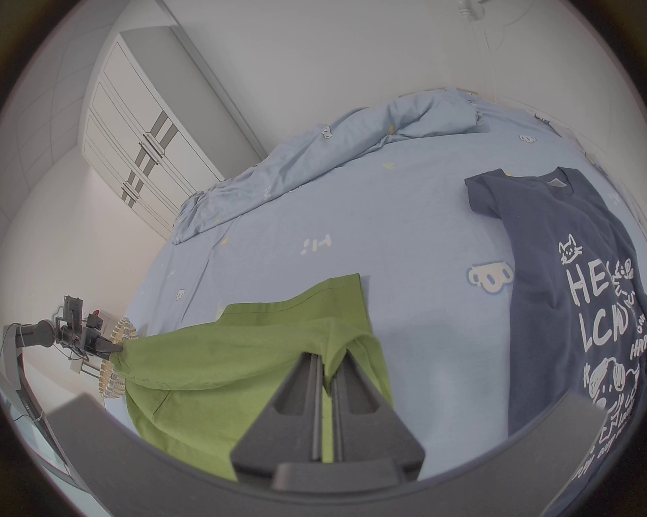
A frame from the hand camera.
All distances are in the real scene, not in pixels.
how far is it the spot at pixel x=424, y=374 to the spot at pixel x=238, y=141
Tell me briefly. 164.0 centimetres
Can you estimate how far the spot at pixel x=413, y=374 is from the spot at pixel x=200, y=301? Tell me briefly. Looks like 38.5 centimetres.
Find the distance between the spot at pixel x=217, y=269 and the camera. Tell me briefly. Maybe 35.6 centimetres.
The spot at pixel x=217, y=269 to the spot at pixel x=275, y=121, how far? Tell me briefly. Approximately 134.8 centimetres.
